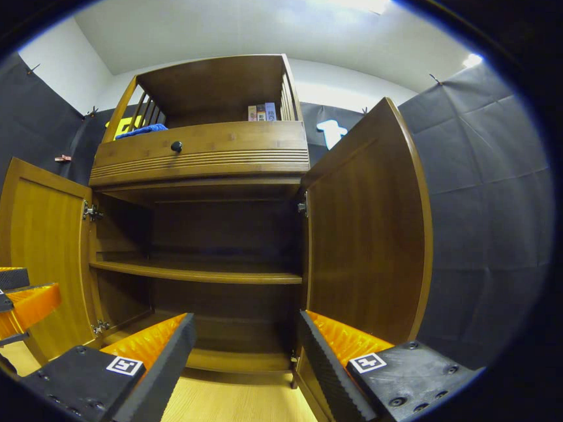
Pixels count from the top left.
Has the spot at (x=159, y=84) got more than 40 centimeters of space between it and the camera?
Yes

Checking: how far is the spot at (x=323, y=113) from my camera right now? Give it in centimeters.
Roughly 118.1 centimeters from the viewpoint.

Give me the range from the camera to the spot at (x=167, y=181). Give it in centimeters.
Close to 41.8 centimeters.

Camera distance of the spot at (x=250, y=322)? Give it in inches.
Roughly 26.2 inches from the viewpoint.

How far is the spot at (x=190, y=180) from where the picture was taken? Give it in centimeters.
That's 42.3 centimeters.

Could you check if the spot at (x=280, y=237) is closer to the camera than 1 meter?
Yes

